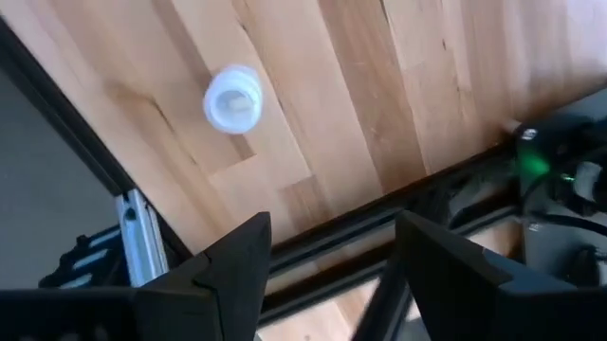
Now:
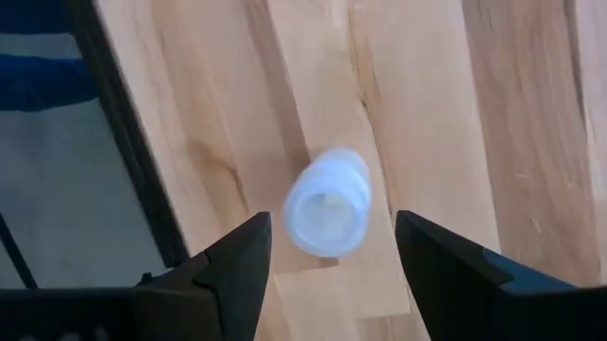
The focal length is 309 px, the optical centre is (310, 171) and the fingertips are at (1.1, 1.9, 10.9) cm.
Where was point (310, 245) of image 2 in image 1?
[226, 127]
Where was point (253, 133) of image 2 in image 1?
[160, 63]
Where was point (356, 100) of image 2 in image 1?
[236, 24]
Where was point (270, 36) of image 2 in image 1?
out of view
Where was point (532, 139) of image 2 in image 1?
[360, 36]
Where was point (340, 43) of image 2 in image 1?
out of view
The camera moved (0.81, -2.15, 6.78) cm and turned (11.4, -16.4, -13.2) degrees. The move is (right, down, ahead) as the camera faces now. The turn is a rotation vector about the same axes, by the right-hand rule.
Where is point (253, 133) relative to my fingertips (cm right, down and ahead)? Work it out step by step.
Match in image 1: (160, 63)
Lens distortion: small
Without the rotation = (160, 63) rotated by (-11.4, 16.4, 13.2) degrees = (280, 116)
Parallax in x = 280 - 253 = 27 px
Pixels from centre = 280 - 310 = -30 px
Depth = (focal length · move right - pixels from centre · move ahead) / parallax = (309 · 0.81 - (-30) · 6.78) / 27 = (250.29 - (-203.4)) / 27 = 453.69 / 27 = 16.8 cm
Right of the camera = (x - centre x) · depth / focal length = (253 - 310) · 16.8 / 309 = -3.1 cm
Down from the camera = (y - centre y) · depth / focal length = (133 - 171) · 16.8 / 309 = -2.1 cm
Offset = (right, down, depth) - fingertips = (-3.1, -2.1, 16.8) - (1.1, 1.9, 10.9) = (-4.2, -4.0, 5.9) cm
Between the fingers? no
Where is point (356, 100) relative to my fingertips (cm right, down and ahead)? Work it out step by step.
Match in image 1: (236, 24)
Lens distortion: small
Without the rotation = (236, 24) rotated by (-11.4, 16.4, 13.2) degrees = (353, 93)
Parallax in y = 93 - 100 = -7 px, too small to triangulate
Estimated depth ≈ 16.1 cm
Right of the camera = (x - centre x) · depth / focal length = (356 - 310) · 16.1 / 309 = 2.4 cm
Down from the camera = (y - centre y) · depth / focal length = (100 - 171) · 16.1 / 309 = -3.7 cm
Offset = (right, down, depth) - fingertips = (2.4, -3.7, 16.1) - (1.1, 1.9, 10.9) = (1.3, -5.6, 5.2) cm
Between the fingers? no
